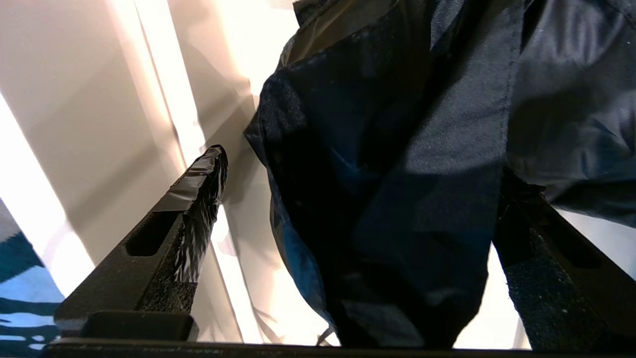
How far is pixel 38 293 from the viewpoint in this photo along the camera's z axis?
0.793 metres

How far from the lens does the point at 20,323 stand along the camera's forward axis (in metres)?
0.845

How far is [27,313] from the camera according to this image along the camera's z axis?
826 mm
